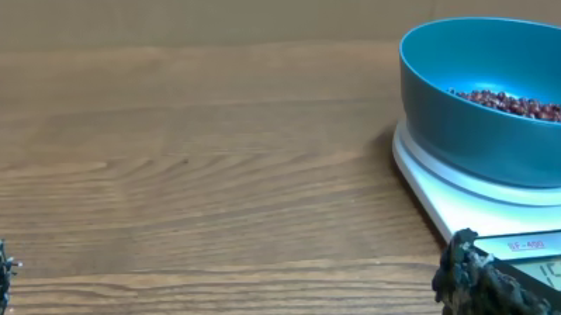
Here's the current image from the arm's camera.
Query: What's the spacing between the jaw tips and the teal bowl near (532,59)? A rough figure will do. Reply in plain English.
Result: From the fingertips, the distance to the teal bowl near (532,59) comes to 15 inches.
